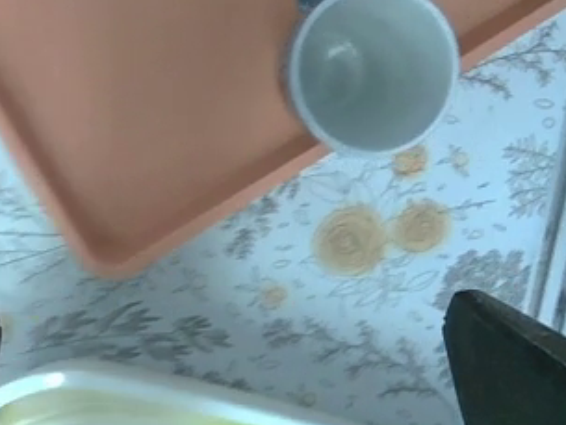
Input: Please report the distance between the lens and the point at [459, 277]. Round it.
Output: roughly 18 inches
Input: I want to know how far the point at [424, 255] is from the camera. Round it.
Output: roughly 18 inches
Input: Is the point at [464, 231] nearer than 39 inches to the camera or not?
Output: yep
Input: Distance between the point at [138, 249] and the point at [527, 331] please
Round it.
Output: roughly 11 inches
